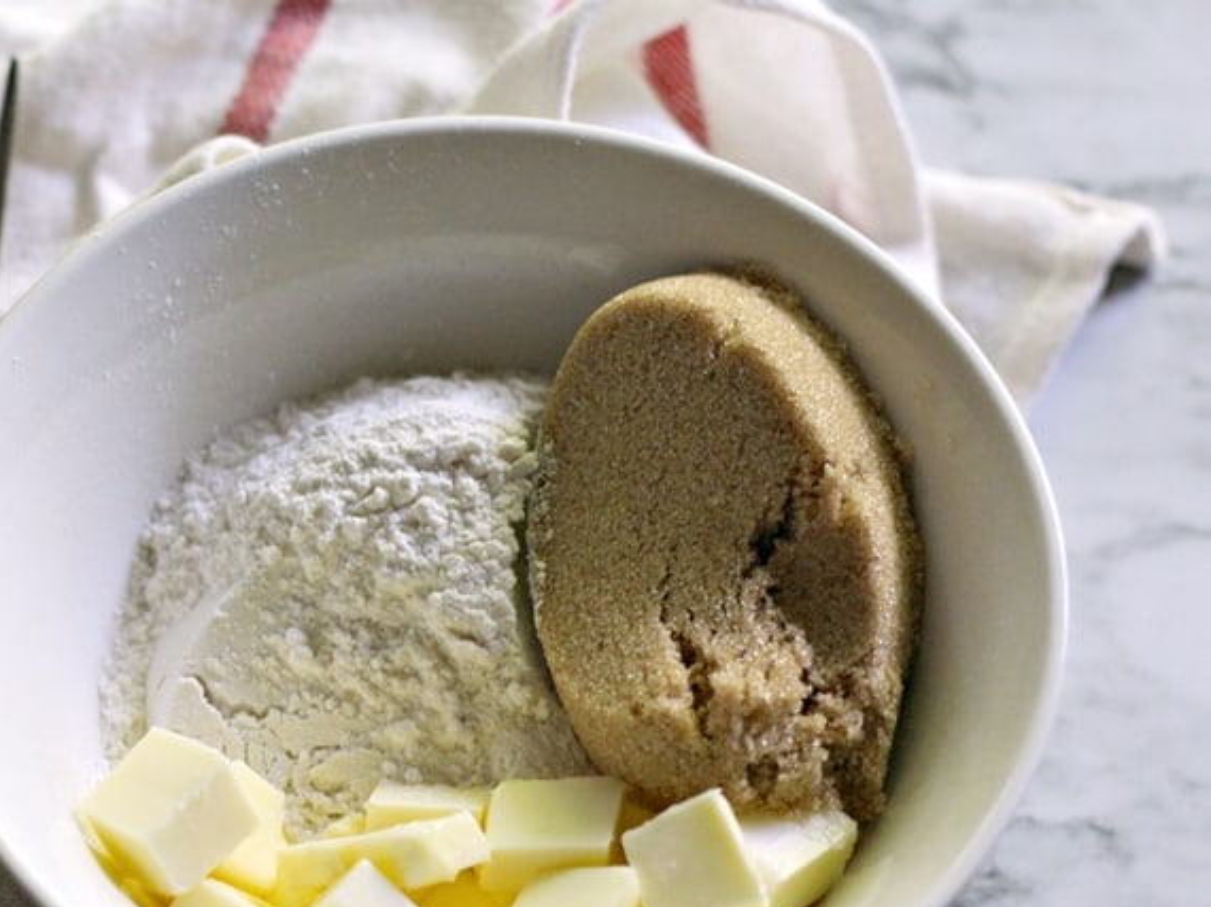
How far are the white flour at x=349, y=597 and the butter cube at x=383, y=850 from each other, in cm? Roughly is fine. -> 5 centimetres
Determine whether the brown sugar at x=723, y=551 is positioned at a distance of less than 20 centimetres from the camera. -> no
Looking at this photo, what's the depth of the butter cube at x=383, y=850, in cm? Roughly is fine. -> 40 centimetres
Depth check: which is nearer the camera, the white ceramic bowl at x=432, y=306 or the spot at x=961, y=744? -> the spot at x=961, y=744
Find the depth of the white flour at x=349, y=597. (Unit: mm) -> 436 millimetres
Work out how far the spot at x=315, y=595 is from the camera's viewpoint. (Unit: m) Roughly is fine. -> 0.44 metres
